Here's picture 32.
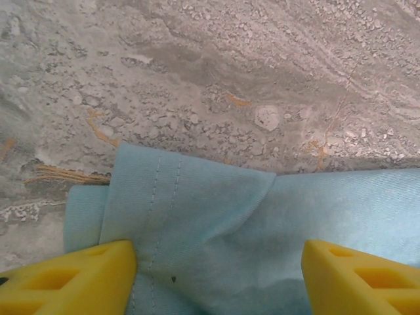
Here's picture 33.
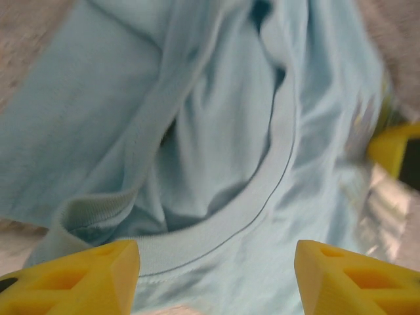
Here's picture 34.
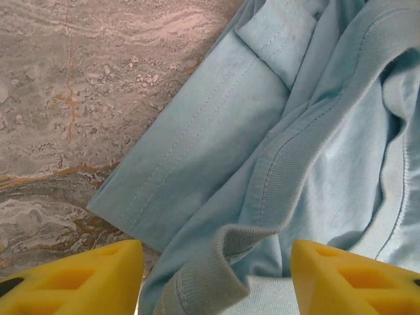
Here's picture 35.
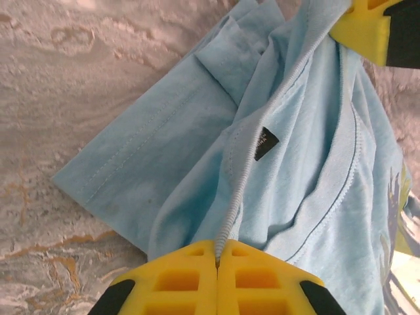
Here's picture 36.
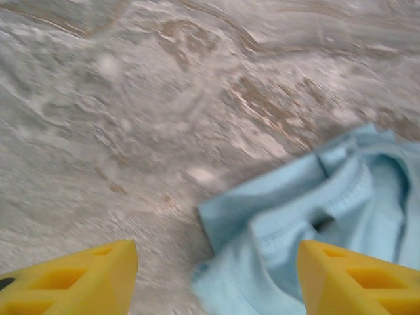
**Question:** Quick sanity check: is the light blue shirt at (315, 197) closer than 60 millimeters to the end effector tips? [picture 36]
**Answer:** no

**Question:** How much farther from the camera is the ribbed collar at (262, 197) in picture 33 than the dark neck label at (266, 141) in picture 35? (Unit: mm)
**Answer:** 47 millimeters

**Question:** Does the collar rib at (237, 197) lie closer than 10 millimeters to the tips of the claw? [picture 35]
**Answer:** no

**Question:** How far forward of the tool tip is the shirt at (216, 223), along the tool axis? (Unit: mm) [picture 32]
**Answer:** 7 millimeters

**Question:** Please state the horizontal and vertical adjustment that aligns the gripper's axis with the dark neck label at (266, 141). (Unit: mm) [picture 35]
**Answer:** right 25 millimeters / up 22 millimeters

